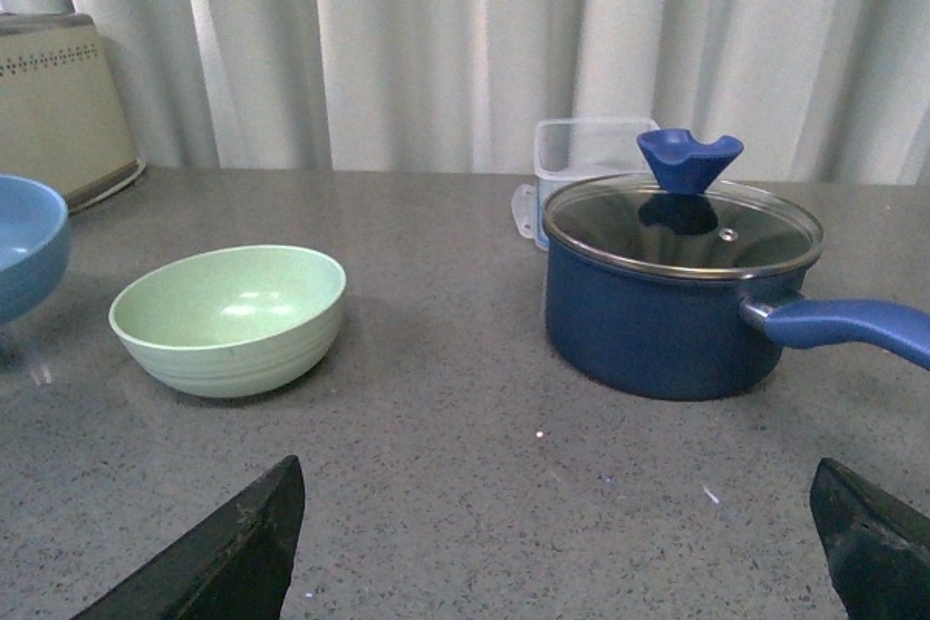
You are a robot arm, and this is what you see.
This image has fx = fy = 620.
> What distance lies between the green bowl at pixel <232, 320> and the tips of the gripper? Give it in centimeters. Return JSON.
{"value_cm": 38.3}
